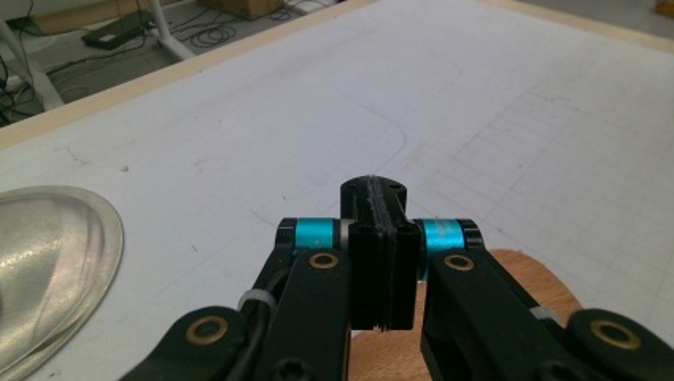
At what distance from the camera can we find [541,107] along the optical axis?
0.317m

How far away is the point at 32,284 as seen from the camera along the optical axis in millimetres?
189

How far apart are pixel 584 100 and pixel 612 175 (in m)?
0.106

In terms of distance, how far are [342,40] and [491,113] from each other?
20.2cm

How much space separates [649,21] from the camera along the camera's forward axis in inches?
81.45

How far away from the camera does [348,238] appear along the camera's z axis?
72 mm

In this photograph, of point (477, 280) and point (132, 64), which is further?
point (132, 64)

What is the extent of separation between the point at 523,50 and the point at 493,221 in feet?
0.917

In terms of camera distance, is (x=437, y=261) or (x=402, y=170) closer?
(x=437, y=261)

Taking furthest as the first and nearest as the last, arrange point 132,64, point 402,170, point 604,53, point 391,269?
point 132,64, point 604,53, point 402,170, point 391,269

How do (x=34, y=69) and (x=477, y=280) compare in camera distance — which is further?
(x=34, y=69)

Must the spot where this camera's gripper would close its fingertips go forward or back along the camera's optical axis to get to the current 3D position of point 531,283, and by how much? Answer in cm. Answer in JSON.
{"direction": "forward", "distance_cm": 7.3}

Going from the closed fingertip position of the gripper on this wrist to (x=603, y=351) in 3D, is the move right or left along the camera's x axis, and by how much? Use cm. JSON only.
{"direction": "right", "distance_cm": 2.6}

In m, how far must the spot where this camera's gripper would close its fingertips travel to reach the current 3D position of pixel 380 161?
0.157

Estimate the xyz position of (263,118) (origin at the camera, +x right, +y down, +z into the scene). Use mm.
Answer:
(-65, -64, 303)

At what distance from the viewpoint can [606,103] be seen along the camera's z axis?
1.058 ft

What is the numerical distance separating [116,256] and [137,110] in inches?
6.43

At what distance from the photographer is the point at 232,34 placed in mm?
1928

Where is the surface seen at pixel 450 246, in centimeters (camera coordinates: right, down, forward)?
(2.5, 1.2, 7.5)

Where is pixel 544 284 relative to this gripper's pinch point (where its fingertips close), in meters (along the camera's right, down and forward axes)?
(0.103, 0.044, 0.073)

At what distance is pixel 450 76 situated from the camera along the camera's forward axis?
13.94 inches

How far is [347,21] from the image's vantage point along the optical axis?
0.454 m

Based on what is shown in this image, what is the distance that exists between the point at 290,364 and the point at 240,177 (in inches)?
8.74

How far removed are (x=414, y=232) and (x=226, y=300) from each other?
0.490 ft

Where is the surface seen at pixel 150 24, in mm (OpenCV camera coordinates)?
(-1083, -962, 1982)

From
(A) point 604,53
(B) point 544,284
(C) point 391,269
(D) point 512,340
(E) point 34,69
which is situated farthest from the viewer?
(E) point 34,69

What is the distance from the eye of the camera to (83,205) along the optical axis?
0.229m
